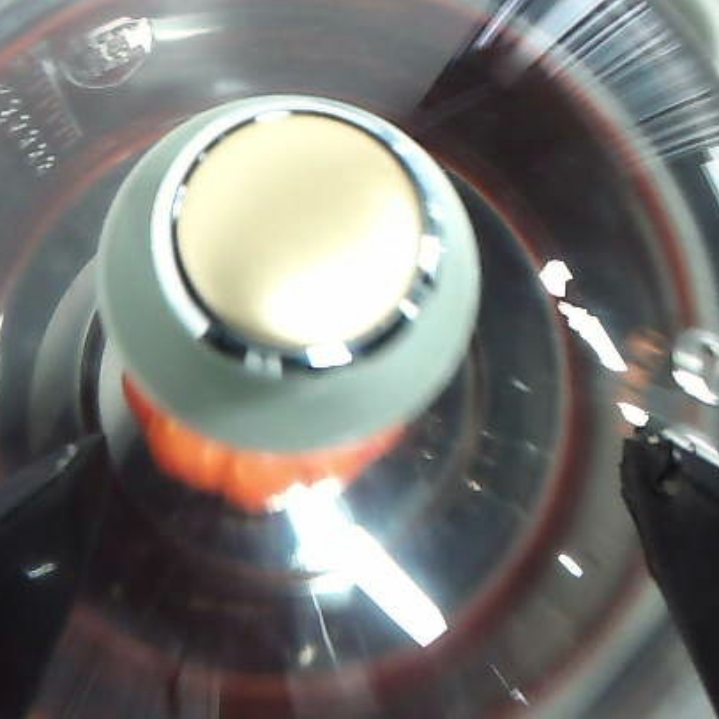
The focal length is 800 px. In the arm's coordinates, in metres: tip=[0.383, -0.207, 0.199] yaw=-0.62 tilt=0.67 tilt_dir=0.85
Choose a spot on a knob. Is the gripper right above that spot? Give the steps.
Knob: pixel (290, 269)
Spot straight below the gripper: (362, 468)
Gap right in the image ≈ -0.014 m
Gap up in the image ≈ 0.030 m
Image right, in the arm's axes = (cos(yaw), sin(yaw)) = (cos(-0.62), sin(-0.62)) = (0.814, -0.581)
Image up, in the arm's axes = (-sin(yaw), cos(yaw)) = (0.581, 0.814)
Move = gap right · image right + gap up · image up = -0.014 · (0.814, -0.581) + 0.030 · (0.581, 0.814) = (0.006, 0.033) m
Goal = tip + move = (0.383, -0.207) + (0.006, 0.033) = (0.389, -0.174) m
Distance to move = √(0.006² + 0.033²) = 0.034 m
Lined up (within 0.02 m)? 0.034 ≥ 0.02, so no
